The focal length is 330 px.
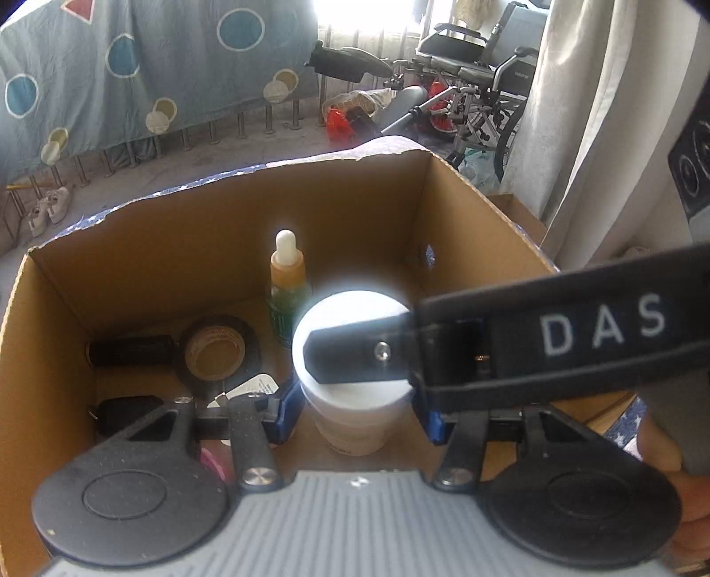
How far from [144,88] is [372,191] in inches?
60.92

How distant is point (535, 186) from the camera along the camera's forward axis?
40.66 inches

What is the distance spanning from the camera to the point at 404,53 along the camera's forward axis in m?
1.493

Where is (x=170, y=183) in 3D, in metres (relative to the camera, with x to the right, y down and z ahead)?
(-0.849, -0.536, 1.254)

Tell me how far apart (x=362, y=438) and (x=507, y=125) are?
1341 millimetres

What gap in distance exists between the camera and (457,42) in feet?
3.933

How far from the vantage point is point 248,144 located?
1502 millimetres

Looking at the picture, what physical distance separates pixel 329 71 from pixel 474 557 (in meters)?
1.399

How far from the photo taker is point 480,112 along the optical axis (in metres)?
1.070

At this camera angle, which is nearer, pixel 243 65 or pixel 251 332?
pixel 251 332

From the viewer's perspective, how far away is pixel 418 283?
12.15 inches

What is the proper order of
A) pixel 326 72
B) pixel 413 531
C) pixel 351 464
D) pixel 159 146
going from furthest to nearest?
pixel 159 146, pixel 326 72, pixel 351 464, pixel 413 531

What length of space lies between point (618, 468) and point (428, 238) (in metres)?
0.250

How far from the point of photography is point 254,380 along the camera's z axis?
178 mm

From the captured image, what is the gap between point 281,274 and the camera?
20.3cm

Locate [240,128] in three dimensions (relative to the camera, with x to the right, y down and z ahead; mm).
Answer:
(-623, -916, 1501)

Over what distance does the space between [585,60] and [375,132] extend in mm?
744

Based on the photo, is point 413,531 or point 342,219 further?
point 342,219

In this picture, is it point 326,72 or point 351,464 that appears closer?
point 351,464

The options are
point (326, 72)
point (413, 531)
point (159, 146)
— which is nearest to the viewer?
point (413, 531)

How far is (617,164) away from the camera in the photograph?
2.421 feet

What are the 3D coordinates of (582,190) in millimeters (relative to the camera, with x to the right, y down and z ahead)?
(763, -378, 889)

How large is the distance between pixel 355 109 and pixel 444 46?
0.707m
